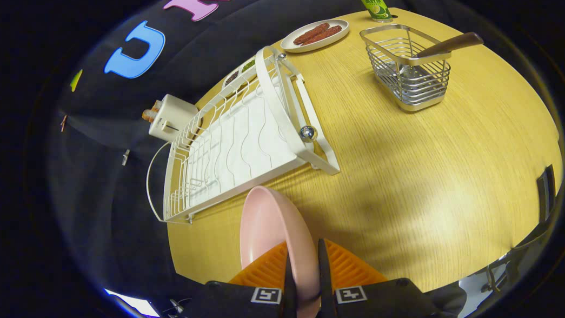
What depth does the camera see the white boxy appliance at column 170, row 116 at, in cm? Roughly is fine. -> The white boxy appliance at column 170, row 116 sits 45 centimetres from the camera.
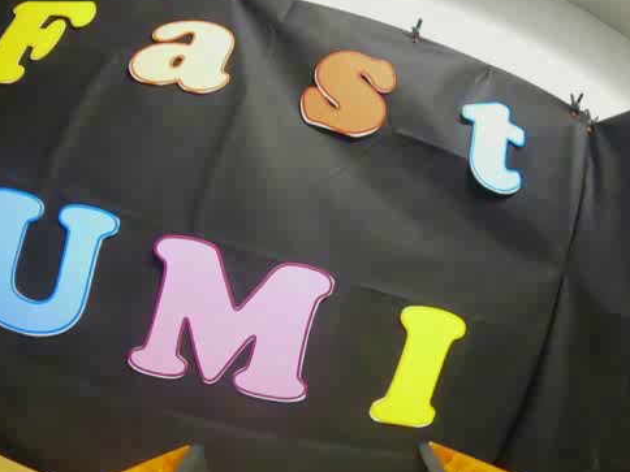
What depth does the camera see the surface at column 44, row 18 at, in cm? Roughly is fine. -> The surface at column 44, row 18 sits 82 centimetres from the camera.
